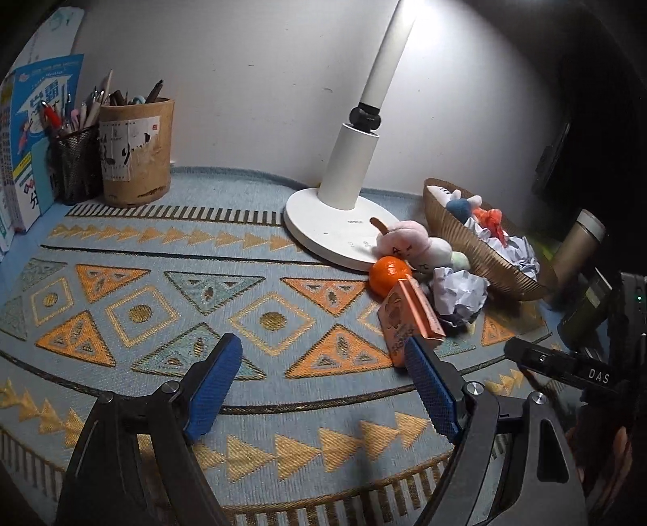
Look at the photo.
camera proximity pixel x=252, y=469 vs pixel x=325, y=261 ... pixel x=252, y=469
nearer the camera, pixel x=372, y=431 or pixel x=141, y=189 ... pixel x=372, y=431
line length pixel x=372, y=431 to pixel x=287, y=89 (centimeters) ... 36.5
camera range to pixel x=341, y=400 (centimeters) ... 14.2
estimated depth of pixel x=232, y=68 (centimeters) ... 22.0
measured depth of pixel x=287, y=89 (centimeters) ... 25.7
